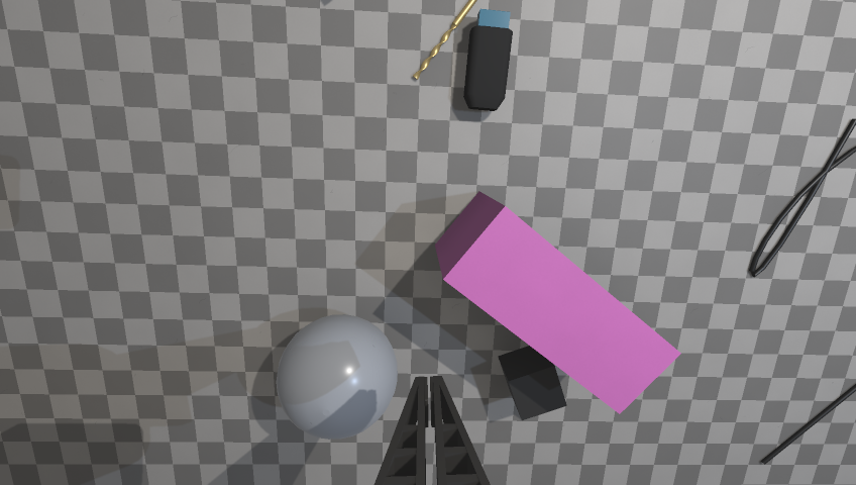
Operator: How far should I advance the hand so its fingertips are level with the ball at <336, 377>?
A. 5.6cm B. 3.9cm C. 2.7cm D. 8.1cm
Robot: B.
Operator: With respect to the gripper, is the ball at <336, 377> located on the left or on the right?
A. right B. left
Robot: B.
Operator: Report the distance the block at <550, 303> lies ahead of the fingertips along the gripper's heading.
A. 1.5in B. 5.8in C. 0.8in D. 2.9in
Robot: A.
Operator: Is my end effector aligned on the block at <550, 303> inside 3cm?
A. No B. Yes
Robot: A.
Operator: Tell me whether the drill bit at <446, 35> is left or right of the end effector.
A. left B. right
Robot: B.
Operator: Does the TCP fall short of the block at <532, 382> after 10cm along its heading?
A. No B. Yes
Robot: A.
